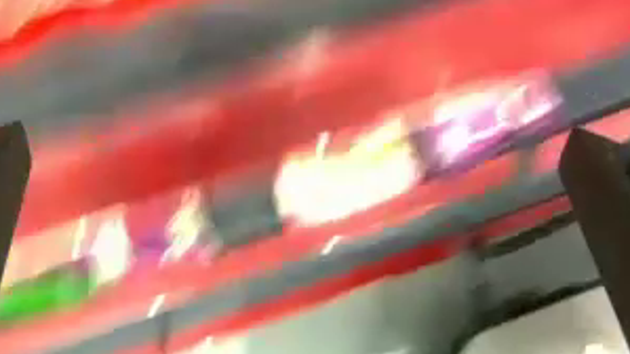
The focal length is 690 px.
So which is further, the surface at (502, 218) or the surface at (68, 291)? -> The surface at (502, 218)
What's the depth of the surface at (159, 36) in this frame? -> 19.7 cm
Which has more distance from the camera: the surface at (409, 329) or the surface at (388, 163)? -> The surface at (409, 329)
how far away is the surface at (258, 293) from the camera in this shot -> 97.9 cm
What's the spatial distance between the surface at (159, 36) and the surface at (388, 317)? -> 87.9 cm
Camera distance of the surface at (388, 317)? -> 102.7 cm
